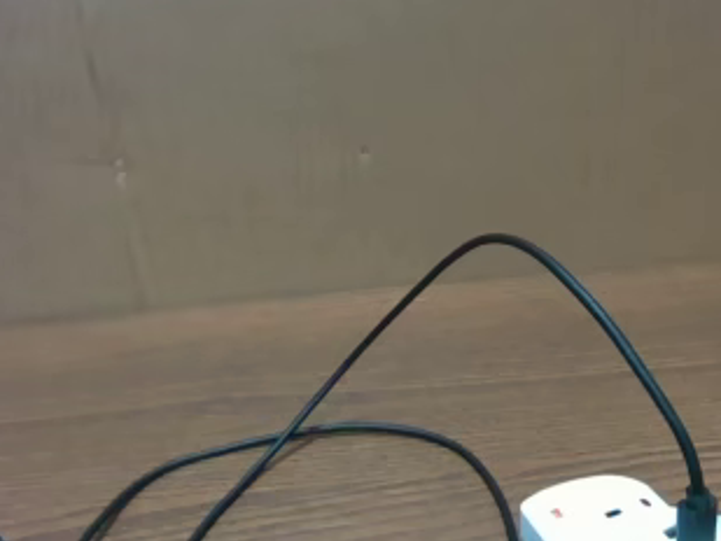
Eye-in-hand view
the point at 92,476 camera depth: 44 centimetres
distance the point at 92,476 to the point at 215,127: 28 centimetres
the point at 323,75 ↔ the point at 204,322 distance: 22 centimetres
